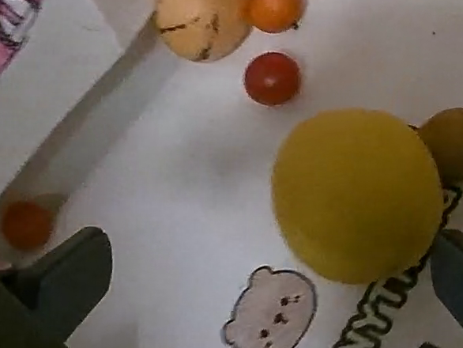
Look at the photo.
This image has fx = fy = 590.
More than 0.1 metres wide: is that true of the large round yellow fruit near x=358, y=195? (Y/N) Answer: N
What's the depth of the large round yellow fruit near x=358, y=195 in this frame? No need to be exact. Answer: 0.18 metres
